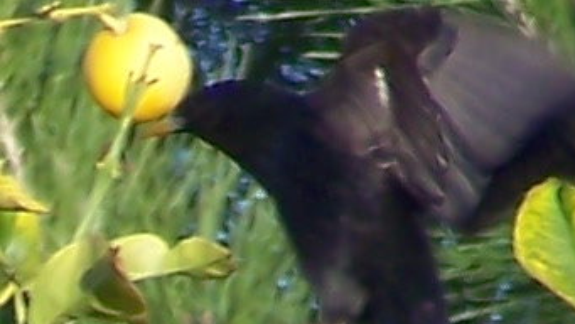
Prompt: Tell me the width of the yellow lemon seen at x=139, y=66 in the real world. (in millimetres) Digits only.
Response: 55

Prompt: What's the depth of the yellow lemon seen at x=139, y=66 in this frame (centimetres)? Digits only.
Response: 152.1

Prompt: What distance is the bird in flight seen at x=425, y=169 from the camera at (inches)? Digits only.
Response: 72.0

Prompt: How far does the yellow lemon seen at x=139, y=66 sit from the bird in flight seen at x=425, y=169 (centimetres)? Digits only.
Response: 34.3

